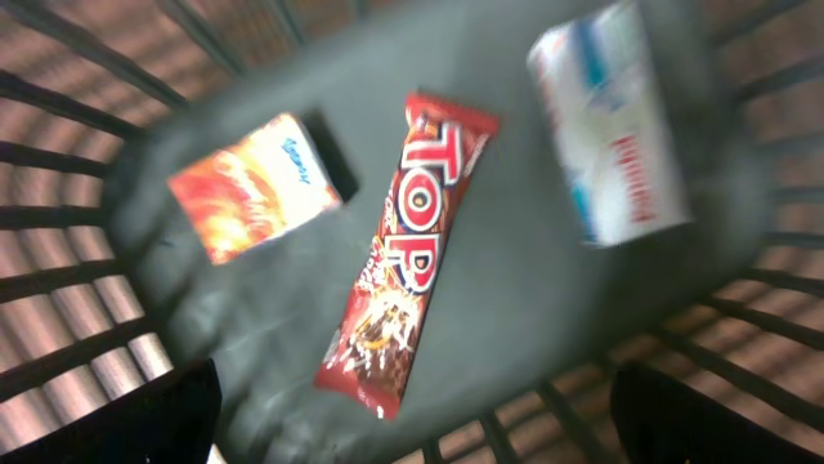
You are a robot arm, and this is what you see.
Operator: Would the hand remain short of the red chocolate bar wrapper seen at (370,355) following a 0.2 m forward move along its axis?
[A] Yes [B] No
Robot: B
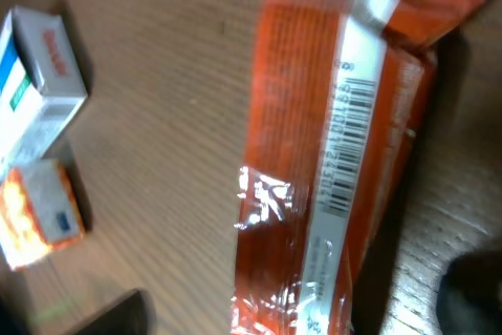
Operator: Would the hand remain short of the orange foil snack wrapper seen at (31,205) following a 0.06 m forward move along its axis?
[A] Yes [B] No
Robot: A
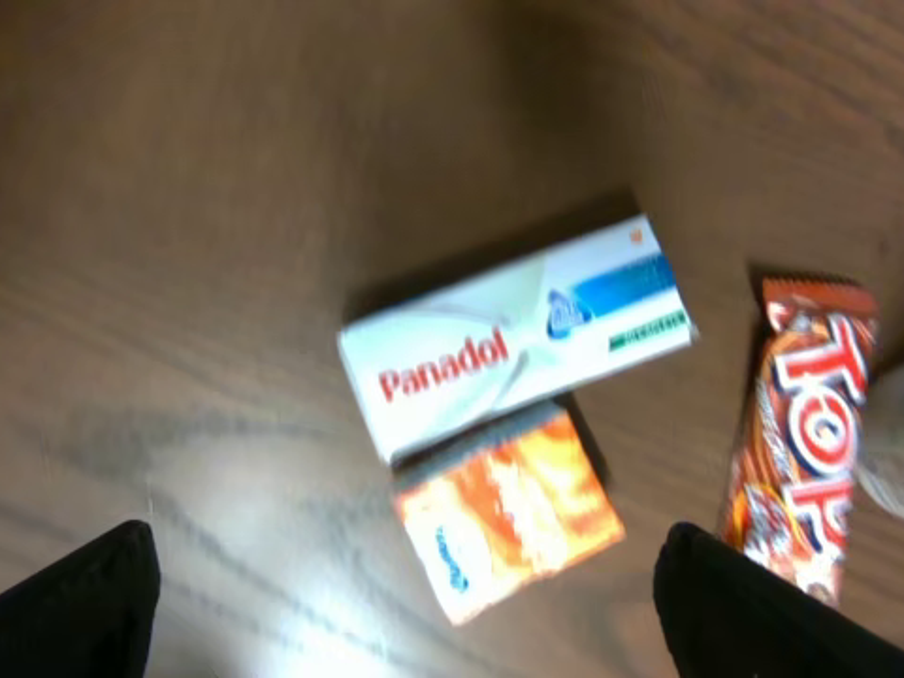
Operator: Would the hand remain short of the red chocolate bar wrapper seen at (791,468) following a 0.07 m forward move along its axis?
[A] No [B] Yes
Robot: B
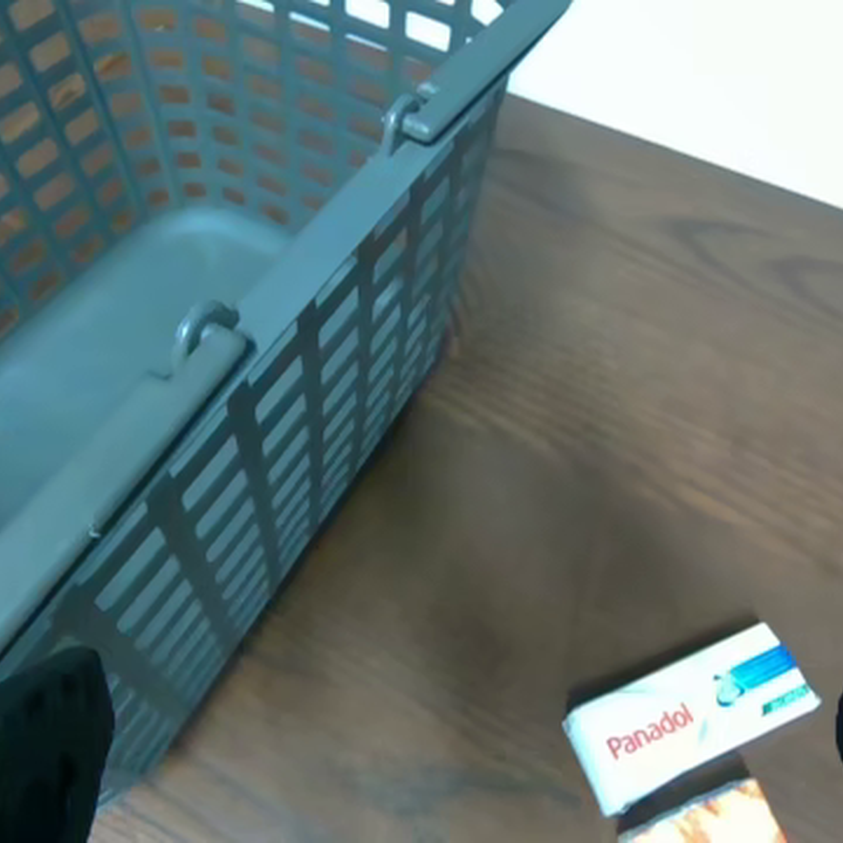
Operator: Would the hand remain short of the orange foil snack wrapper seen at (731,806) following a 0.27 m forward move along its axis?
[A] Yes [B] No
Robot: B
